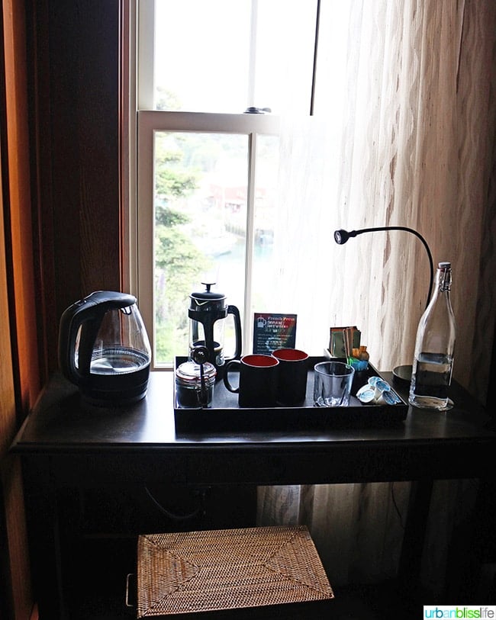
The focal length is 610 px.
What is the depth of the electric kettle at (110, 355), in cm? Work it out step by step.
Edges: (106, 291), (107, 406)
True size ≈ 26.2 cm
Size in the image = sqrt((107 - 106)^2 + (406 - 291)^2) = 115 px
Distance from the camera = focal length * true size / size in the image = 610 * 26.2 / 115 = 139.0 cm
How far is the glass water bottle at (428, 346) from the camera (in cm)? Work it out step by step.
Edges: (440, 262), (436, 410)
True size ≈ 36.6 cm
Size in the image = sqrt((440 - 436)^2 + (410 - 262)^2) = 148 px
Distance from the camera = focal length * true size / size in the image = 610 * 36.6 / 148 = 150.9 cm
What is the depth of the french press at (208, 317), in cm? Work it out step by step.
Edges: (213, 283), (218, 379)
True size ≈ 23.9 cm
Size in the image = sqrt((218 - 213)^2 + (379 - 283)^2) = 96 px
Distance from the camera = focal length * true size / size in the image = 610 * 23.9 / 96 = 151.9 cm
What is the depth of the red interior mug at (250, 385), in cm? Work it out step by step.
Edges: (223, 379), (278, 379)
True size ≈ 12.3 cm
Size in the image = 278 - 223 = 55 px
Distance from the camera = focal length * true size / size in the image = 610 * 12.3 / 55 = 136.4 cm
